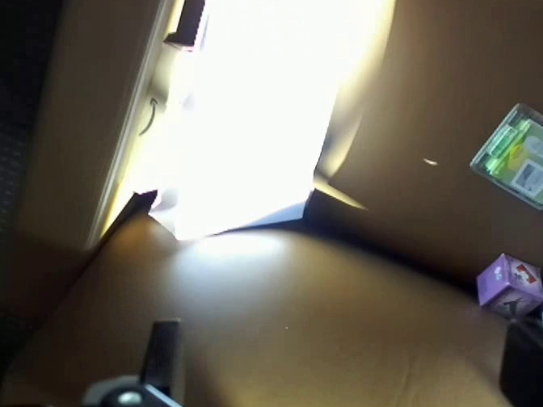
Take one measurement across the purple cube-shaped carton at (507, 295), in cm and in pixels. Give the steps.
Actual span ~ 8.2 cm
Edges: (500, 315), (521, 261)
Span in pixels = sqrt((521 - 500)**2 + (315 - 261)**2) = 58 px
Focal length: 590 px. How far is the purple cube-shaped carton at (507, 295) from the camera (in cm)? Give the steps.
Distance = focal length * actual span / span in pixels = 590 * 8.2 / 58 = 83.4 cm
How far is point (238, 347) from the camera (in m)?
0.631
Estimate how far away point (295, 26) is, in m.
0.676
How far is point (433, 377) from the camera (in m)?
0.675
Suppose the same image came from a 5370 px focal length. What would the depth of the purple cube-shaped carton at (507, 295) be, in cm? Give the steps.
Distance = focal length * actual span / span in pixels = 5370 * 8.2 / 58 = 759.2 cm
